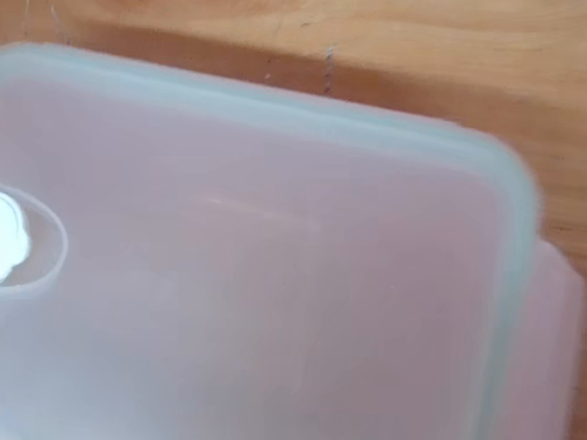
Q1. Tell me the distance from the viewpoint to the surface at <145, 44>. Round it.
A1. around 0.30 m

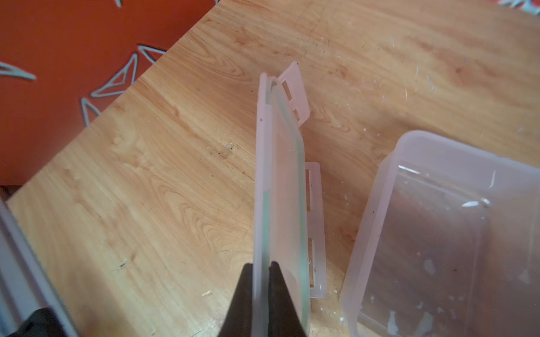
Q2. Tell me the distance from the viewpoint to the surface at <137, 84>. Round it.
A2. around 0.33 m

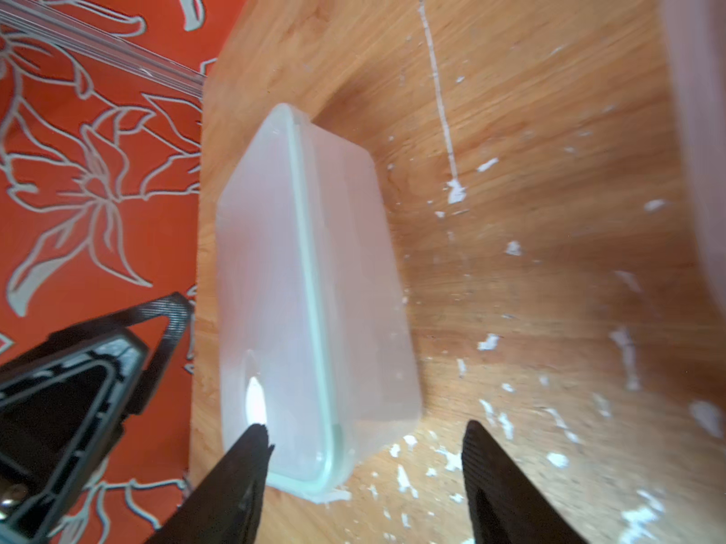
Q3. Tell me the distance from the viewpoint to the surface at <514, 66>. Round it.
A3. around 0.15 m

